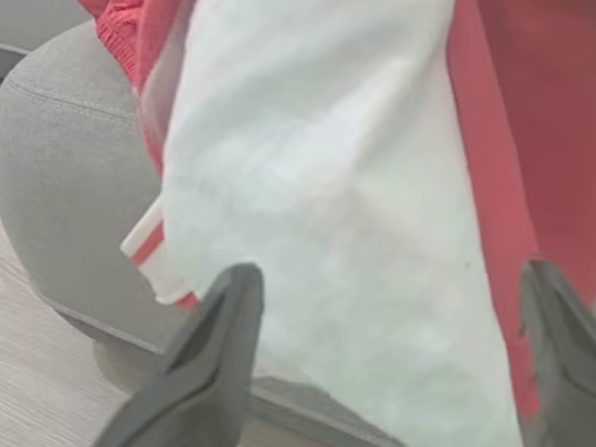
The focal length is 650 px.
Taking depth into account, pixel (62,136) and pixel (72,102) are 2.9 cm apart.
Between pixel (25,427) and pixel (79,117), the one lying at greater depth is pixel (25,427).
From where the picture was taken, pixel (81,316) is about 66.8 cm away.
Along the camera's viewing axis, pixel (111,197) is 54.9 cm out.
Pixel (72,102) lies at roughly 55.6 cm from the camera.
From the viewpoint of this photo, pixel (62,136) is 55.9 cm away.
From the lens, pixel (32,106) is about 58.1 cm away.
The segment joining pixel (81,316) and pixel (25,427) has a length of 14.8 cm.
